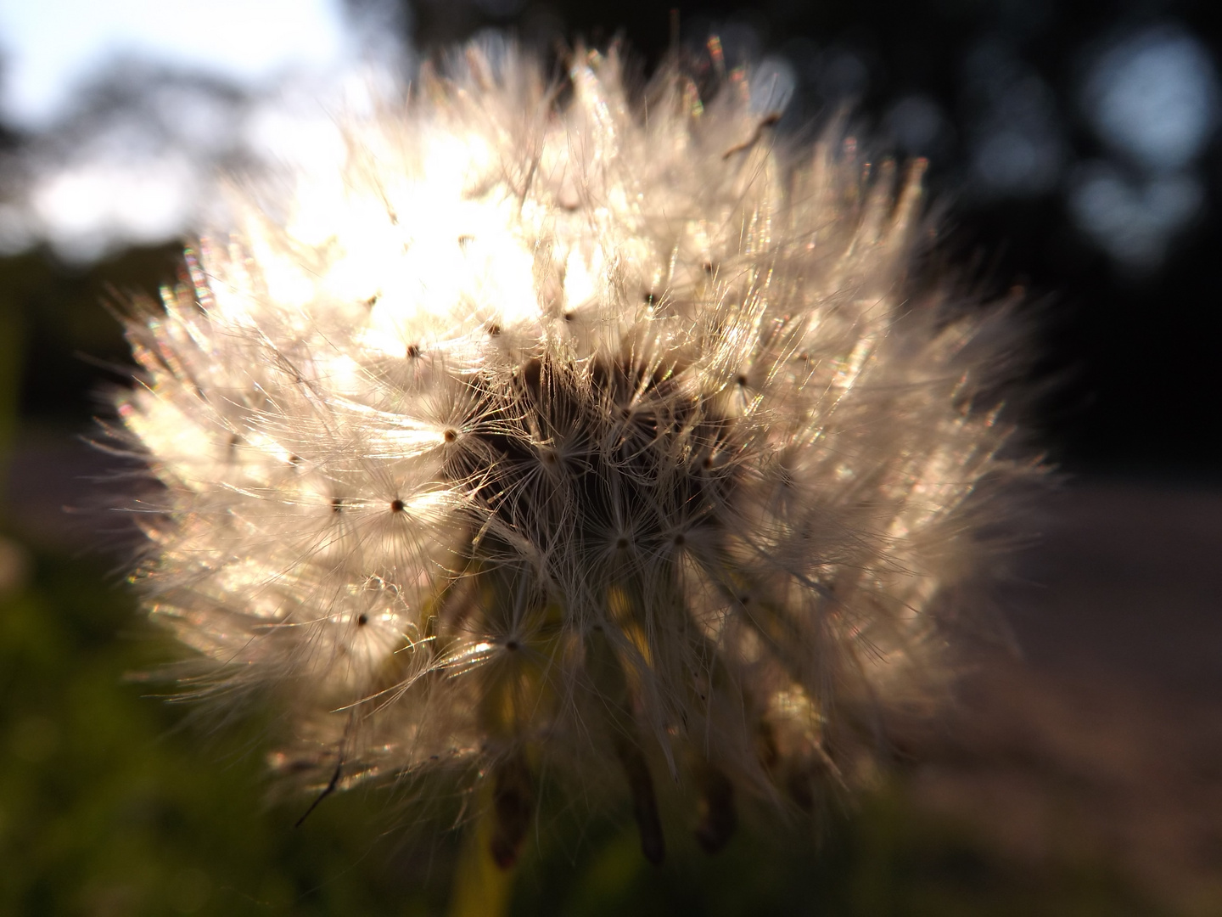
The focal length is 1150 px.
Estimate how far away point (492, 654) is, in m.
0.053
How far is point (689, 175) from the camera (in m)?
0.065
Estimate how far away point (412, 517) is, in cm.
5.4
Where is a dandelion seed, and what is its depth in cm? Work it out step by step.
Location: (572, 452)
Edges: (126, 427), (1030, 469)
Apparent span = sqrt((1030 - 126)**2 + (469 - 427)**2) = 905 px
Real span ~ 4.4 cm
Depth = focal length * real span / apparent span = 1150 * 4.4 / 905 = 5.6 cm
